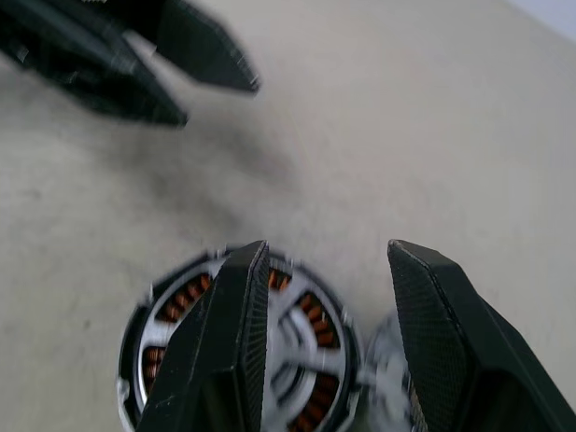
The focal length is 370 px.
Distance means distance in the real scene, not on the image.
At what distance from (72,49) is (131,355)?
99 mm

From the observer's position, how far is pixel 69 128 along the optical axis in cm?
19.7

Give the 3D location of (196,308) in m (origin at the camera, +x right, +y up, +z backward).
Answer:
(-0.017, -0.017, -0.069)

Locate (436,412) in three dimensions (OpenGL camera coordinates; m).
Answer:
(0.028, -0.037, -0.070)

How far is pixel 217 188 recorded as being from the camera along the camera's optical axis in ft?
0.656

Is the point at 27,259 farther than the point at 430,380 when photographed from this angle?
Yes

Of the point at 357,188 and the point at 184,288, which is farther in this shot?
the point at 357,188

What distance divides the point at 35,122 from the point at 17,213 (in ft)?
0.194

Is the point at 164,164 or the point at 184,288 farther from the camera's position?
the point at 164,164

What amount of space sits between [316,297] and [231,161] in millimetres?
104

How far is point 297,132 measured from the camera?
0.787ft

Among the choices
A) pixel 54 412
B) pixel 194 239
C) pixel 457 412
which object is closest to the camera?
pixel 457 412

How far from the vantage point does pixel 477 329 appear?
6.3 centimetres

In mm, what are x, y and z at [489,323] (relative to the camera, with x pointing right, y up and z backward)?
(35, -19, -64)

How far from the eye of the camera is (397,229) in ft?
0.693

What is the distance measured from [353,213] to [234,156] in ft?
0.249

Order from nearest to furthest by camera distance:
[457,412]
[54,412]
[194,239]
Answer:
[457,412] < [54,412] < [194,239]

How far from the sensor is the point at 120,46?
115mm

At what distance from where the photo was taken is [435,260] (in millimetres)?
79

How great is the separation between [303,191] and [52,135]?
0.138m

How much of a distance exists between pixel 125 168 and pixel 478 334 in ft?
0.594

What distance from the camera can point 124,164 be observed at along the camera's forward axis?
19.3 cm

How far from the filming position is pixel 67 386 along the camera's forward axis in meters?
0.130
